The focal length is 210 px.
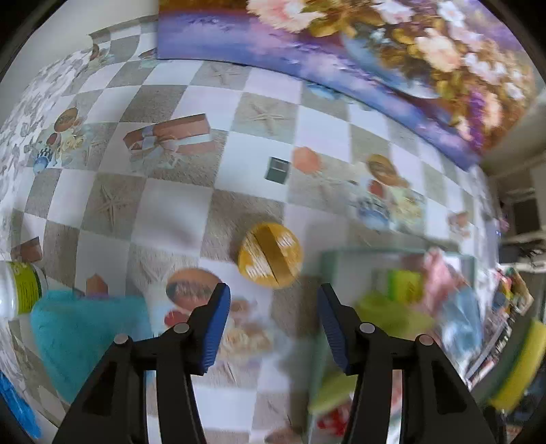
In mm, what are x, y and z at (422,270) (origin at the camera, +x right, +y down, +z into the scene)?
(166, 39, 185)

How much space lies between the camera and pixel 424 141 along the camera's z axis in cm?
25.7

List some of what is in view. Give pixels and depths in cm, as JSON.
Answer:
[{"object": "counter", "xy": [171, 212], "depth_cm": 16.6}]

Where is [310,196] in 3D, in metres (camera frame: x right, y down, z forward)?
(0.036, -0.036, 0.194)

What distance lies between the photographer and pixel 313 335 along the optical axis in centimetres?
17.8

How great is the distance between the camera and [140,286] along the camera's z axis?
152 millimetres

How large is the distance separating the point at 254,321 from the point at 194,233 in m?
0.091

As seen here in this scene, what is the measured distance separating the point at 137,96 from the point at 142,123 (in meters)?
0.050

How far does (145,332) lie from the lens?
129 millimetres

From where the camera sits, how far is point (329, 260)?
17.4 centimetres

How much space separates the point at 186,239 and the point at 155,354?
0.377 feet

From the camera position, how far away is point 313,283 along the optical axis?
0.606 ft

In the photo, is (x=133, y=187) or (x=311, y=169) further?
(x=311, y=169)

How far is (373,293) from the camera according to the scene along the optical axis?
7.36 inches

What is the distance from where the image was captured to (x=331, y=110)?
217mm

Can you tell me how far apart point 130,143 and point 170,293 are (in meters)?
0.155

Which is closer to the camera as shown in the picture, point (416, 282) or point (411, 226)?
point (416, 282)

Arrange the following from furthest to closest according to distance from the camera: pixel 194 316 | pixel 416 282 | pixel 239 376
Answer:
pixel 416 282
pixel 239 376
pixel 194 316
